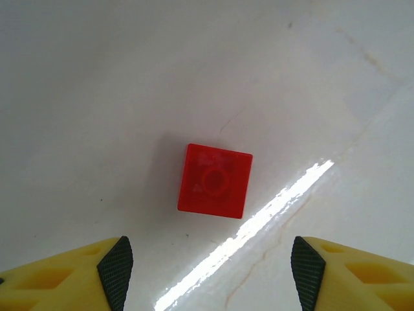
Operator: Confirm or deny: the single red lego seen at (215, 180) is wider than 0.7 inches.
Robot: yes
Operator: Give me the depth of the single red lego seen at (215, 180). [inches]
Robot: 4.8 inches
